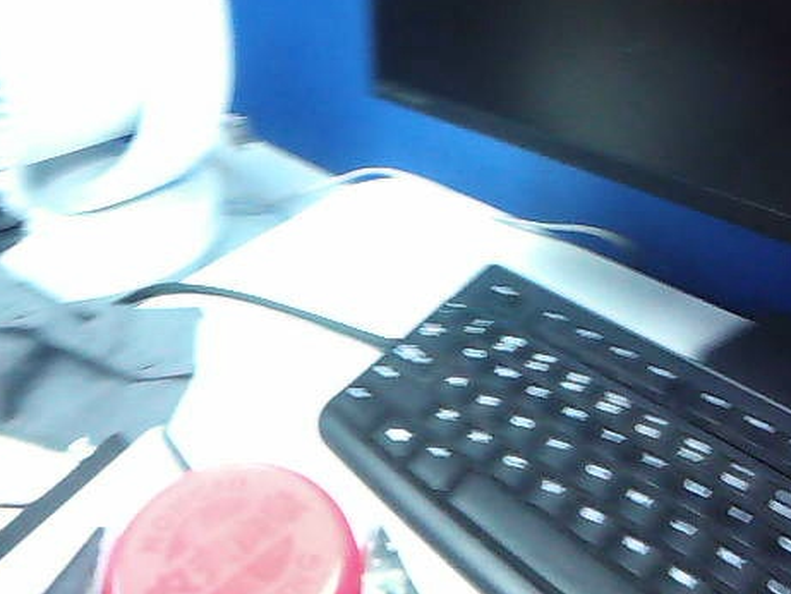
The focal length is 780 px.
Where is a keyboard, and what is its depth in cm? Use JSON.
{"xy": [601, 479], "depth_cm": 33.7}
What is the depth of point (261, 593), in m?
0.089
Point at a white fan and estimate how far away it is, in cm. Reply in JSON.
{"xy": [59, 24], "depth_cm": 45.6}
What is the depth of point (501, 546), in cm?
32.5
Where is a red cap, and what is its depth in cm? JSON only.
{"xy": [239, 560], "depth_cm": 9.2}
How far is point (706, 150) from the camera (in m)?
0.299
